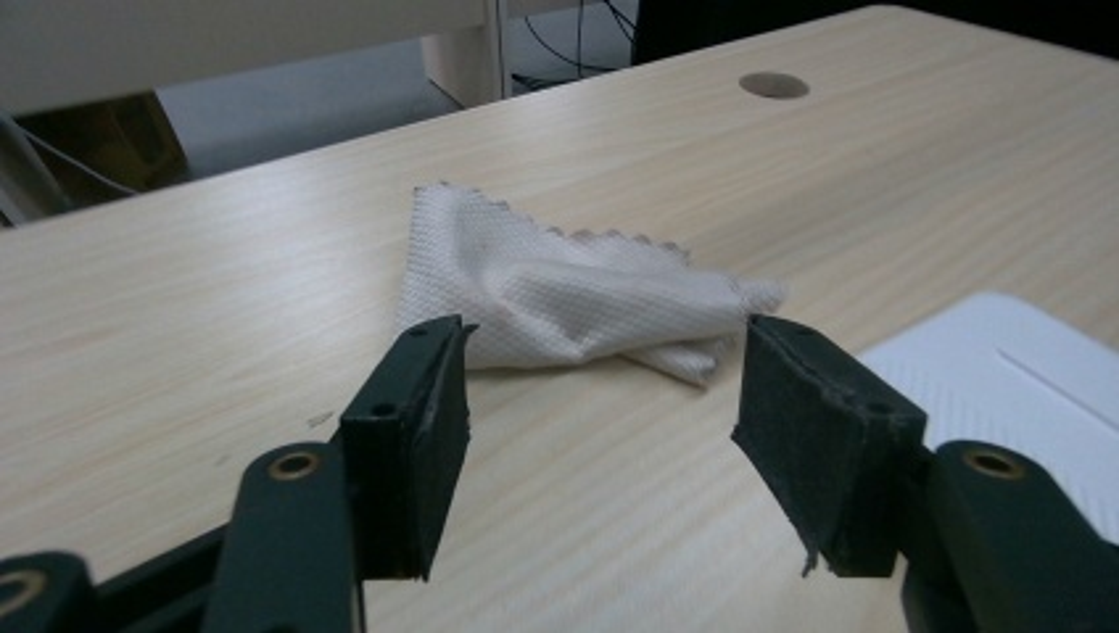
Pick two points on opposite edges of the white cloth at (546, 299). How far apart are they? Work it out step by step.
Physical span ≈ 12.7 cm
Edge pixels: (408, 262), (726, 348)
Span in the image = sqrt((726 - 408)^2 + (348 - 262)^2) = 329 px
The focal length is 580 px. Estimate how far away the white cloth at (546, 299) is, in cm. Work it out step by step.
Depth = focal length * physical span / span in the image = 580 * 12.7 / 329 = 22.4 cm
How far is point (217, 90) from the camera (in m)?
2.06
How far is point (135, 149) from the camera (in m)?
1.47
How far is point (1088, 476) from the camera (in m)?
0.17
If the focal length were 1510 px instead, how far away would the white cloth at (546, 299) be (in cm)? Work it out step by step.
Depth = focal length * physical span / span in the image = 1510 * 12.7 / 329 = 58.3 cm
